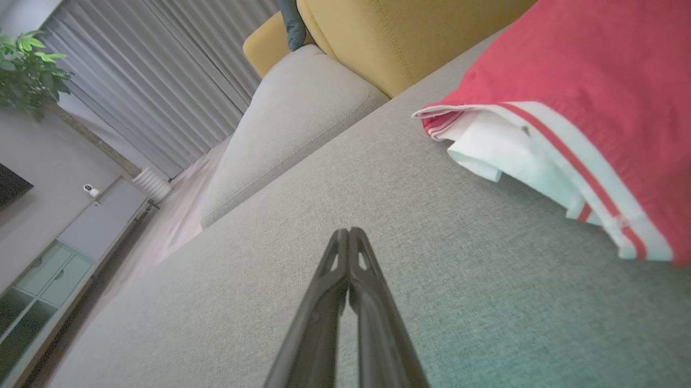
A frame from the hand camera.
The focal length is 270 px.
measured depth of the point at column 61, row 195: 235.2 cm.
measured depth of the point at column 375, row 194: 22.6 cm.
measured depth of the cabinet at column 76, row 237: 200.9 cm.
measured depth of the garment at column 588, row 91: 11.4 cm.
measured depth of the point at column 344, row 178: 27.3 cm.
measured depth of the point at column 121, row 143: 325.0 cm.
